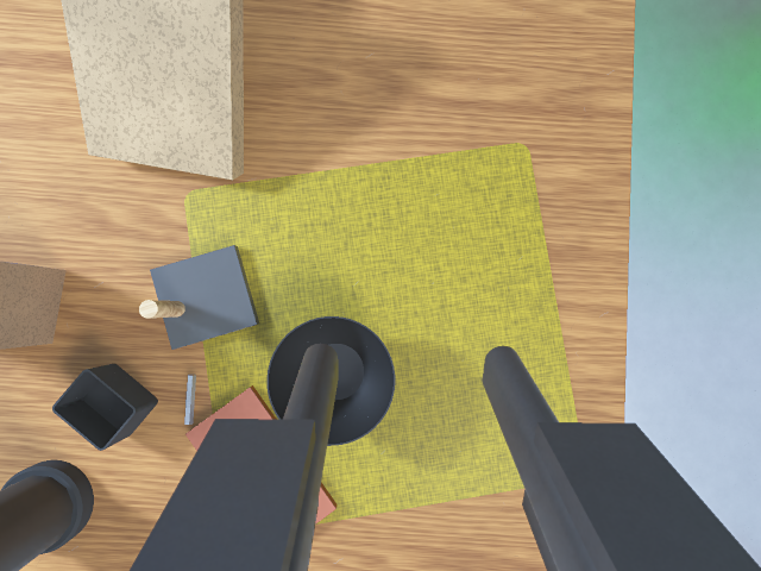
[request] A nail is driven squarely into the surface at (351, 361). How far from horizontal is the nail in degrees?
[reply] About 90 degrees
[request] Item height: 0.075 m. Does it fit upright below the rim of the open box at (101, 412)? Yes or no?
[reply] No
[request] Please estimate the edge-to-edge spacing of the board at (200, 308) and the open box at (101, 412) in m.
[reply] About 0.055 m
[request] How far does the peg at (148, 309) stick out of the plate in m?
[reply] About 0.058 m
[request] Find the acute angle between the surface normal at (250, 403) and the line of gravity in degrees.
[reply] About 0 degrees
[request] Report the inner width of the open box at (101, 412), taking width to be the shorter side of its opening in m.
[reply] About 0.050 m
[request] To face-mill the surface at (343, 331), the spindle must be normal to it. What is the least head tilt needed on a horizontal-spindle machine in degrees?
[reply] About 33 degrees
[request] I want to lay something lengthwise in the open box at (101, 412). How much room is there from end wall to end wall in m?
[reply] About 0.064 m
